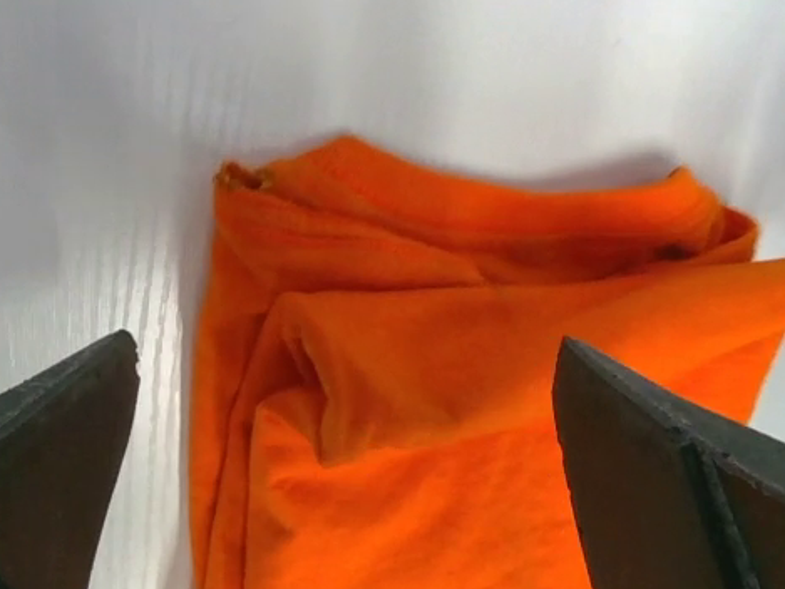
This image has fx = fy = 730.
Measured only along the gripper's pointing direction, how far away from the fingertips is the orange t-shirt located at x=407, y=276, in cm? 4.2 centimetres
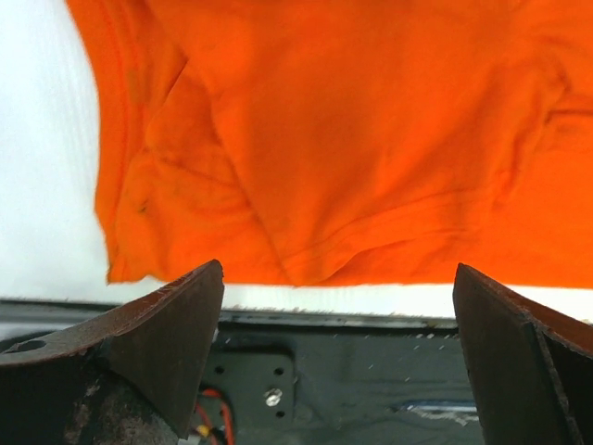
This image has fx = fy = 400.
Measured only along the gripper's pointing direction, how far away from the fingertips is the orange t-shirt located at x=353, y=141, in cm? 8.6 centimetres
